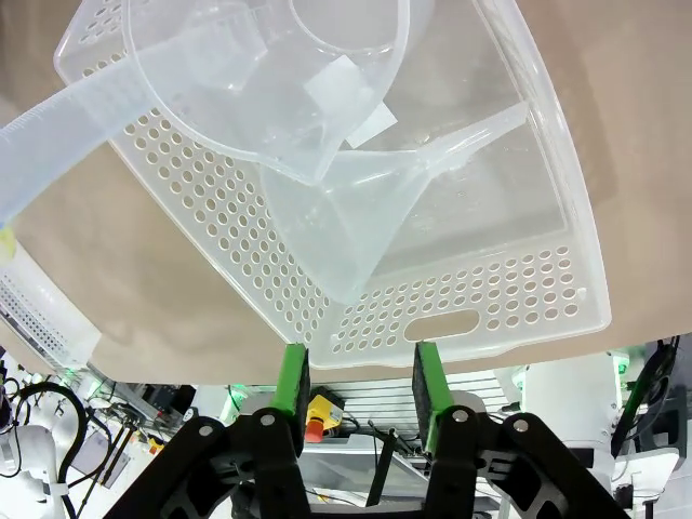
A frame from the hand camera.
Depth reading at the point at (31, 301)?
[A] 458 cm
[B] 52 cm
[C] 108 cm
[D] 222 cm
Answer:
[B] 52 cm
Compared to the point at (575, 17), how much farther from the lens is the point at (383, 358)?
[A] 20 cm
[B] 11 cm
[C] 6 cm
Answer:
[B] 11 cm
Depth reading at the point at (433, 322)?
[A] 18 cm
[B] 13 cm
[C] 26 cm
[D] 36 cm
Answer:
[C] 26 cm
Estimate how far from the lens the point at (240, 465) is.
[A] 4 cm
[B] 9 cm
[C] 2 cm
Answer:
[B] 9 cm
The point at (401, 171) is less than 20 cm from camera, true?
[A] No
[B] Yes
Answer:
[A] No
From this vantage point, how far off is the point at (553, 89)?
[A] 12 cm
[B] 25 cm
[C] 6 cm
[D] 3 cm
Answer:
[A] 12 cm
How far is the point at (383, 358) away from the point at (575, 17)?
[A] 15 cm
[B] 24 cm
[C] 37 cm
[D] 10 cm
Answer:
[B] 24 cm
